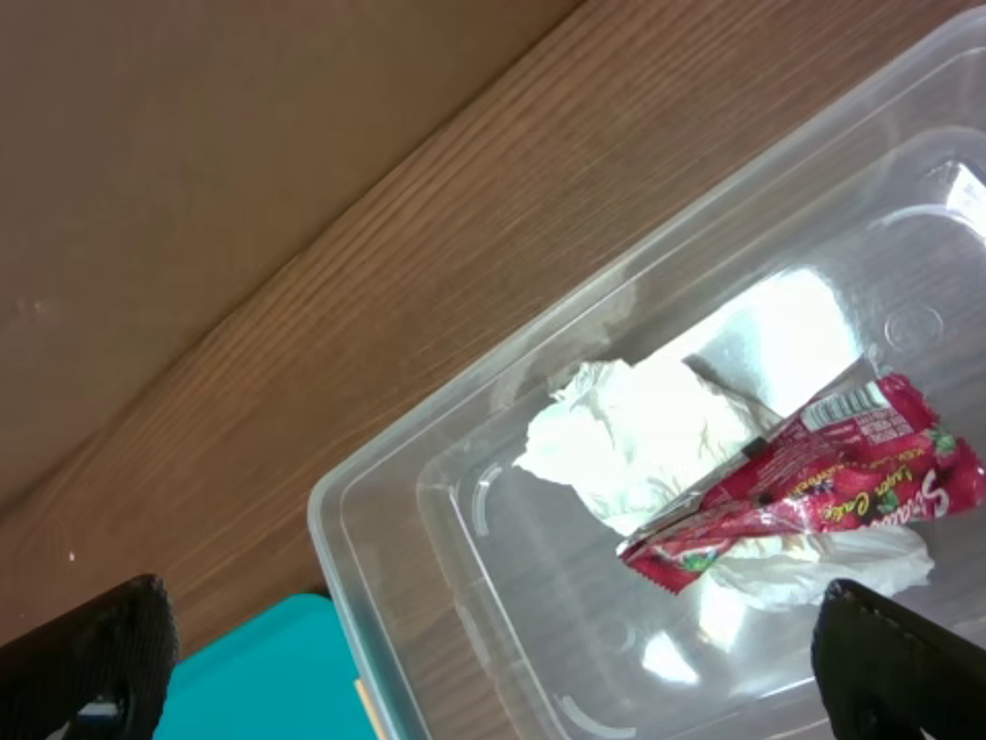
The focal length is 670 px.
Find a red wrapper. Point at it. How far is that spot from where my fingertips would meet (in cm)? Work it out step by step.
Where the fingertips would meet: pixel (489, 614), depth ≈ 9.5 cm
Red wrapper: pixel (861, 466), depth ≈ 24.7 cm
Ahead = object depth − fingertip depth = 24.7 − 9.5 = 15.2 cm
Right of the fingertips ≈ 13.8 cm
Down from the fingertips ≈ 0.2 cm
Straight-line distance = √(ahead² + right² + down²) = √(15.2² + 13.8² + 0.2²) = 20.5 cm
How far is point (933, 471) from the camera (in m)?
0.242
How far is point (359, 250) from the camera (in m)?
0.434
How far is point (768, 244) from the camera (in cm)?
29.6
